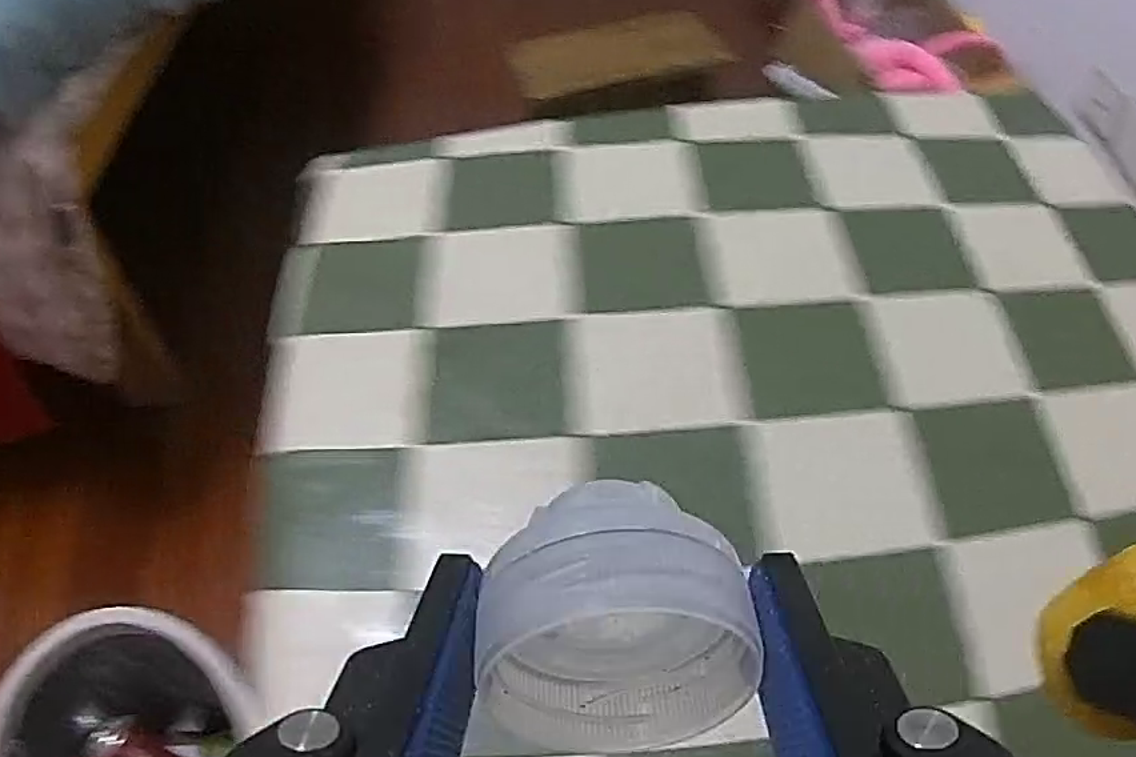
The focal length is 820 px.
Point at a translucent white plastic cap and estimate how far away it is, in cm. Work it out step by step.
Position in the image: (619, 633)
Endpoints: (478, 617), (754, 617)
Apparent size = 754 - 478 = 276 px
Actual size ≈ 3.8 cm
Distance from the camera = focal length * actual size / apparent size = 820 * 3.8 / 276 = 11.3 cm
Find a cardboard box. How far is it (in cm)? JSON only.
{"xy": [619, 59], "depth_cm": 103.4}
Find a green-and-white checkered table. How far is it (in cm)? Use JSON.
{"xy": [739, 284], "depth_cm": 45.1}
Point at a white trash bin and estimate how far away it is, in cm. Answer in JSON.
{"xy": [108, 717], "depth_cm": 53.0}
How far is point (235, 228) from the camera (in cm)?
115.0
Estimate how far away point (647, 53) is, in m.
1.04
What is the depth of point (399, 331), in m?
0.43
